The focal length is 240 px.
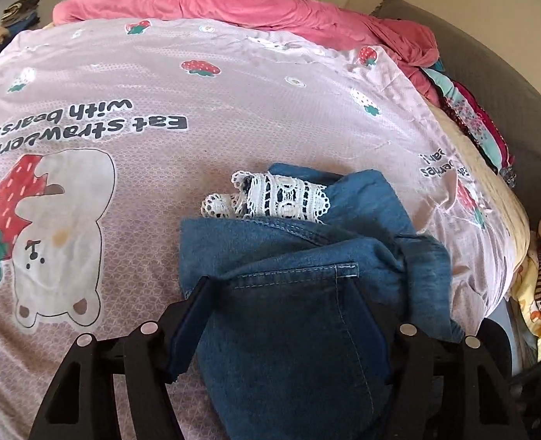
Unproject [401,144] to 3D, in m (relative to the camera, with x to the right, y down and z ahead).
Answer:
(0.220, -0.129, 0.346)

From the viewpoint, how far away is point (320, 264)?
11.6cm

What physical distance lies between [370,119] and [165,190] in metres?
0.350

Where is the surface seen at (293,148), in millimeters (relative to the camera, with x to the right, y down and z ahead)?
(23, -73, 236)

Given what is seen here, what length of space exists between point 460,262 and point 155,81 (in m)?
0.429

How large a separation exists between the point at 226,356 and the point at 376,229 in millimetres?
134

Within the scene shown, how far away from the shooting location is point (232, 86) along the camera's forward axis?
27.2cm

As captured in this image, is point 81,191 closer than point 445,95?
Yes

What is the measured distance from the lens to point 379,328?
2.94 inches

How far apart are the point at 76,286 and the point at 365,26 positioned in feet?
4.166

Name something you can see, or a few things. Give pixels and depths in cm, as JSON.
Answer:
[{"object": "pink sheet", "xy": [123, 209], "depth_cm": 14.0}]

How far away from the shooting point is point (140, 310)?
0.357ft

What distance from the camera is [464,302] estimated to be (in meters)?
0.185

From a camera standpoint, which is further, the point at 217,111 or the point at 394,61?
the point at 394,61

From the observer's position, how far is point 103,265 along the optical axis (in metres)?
0.113

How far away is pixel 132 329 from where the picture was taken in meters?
0.102

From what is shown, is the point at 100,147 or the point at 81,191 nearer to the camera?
the point at 81,191

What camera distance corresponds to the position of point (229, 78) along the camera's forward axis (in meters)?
0.282
